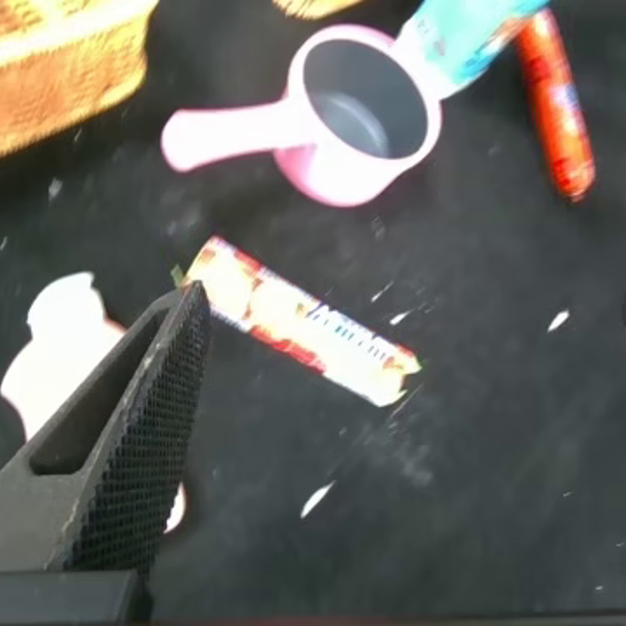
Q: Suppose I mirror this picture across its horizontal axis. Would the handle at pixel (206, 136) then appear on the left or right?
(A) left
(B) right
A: (A)
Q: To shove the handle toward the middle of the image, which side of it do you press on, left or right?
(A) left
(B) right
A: (A)
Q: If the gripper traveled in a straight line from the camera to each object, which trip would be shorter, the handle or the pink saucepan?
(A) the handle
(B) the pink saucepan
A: (A)
